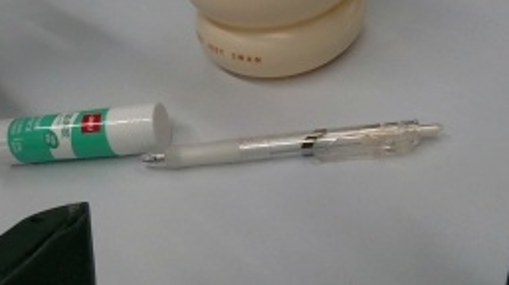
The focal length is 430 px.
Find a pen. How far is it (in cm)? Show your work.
Position in the image: (379, 139)
Edges: (147, 163), (437, 134)
Size in pixels = sqrt((437 - 147)**2 + (163 - 134)**2) = 291 px
Actual size ~ 14.1 cm
Depth = focal length * actual size / size in pixels = 430 * 14.1 / 291 = 20.8 cm
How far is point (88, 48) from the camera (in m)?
0.310
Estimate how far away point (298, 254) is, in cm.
17.6
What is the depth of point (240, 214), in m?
0.194
